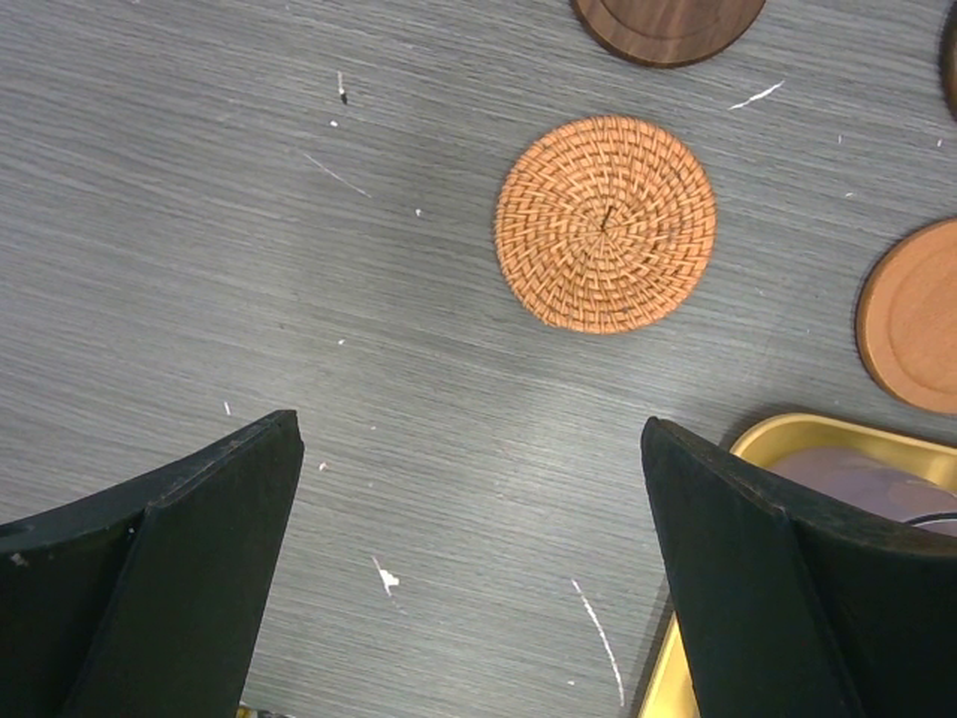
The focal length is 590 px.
| jaw tip to the yellow tray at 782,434 distance | 19.0 cm |
| the wicker coaster at 606,205 side relative to gripper (left/right) | Right |
| fingertip-to-dark brown coaster at 663,33 distance | 20.3 cm |
